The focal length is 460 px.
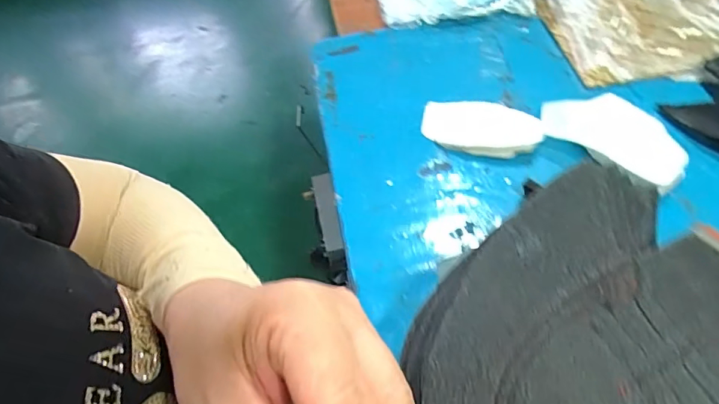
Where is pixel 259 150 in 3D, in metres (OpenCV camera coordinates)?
(-0.357, -0.183, 1.653)

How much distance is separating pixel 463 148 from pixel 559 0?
24.7 cm

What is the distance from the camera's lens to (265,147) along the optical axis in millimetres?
1638

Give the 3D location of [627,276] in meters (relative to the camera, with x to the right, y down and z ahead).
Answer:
(0.128, 0.035, 0.220)

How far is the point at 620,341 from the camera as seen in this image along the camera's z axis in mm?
206

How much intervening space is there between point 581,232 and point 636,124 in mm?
203

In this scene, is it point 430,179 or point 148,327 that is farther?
point 430,179

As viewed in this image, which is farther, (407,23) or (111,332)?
(407,23)

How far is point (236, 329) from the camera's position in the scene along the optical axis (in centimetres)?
15.7

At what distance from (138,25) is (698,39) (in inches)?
104.53

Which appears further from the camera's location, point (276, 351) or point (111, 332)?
point (111, 332)

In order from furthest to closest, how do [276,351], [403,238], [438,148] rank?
[438,148] → [403,238] → [276,351]

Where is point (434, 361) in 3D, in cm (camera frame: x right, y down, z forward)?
(3.5, 7.4, 21.6)

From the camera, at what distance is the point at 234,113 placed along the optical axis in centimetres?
172.4

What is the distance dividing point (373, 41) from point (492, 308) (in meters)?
0.387

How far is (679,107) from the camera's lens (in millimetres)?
421

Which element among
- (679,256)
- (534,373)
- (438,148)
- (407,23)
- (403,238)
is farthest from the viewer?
(407,23)

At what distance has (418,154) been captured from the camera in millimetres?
417

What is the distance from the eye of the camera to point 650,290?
21.5cm

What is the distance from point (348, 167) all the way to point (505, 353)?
0.784ft

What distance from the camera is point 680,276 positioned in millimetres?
218

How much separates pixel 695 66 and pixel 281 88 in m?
1.387

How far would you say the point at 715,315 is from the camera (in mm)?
209
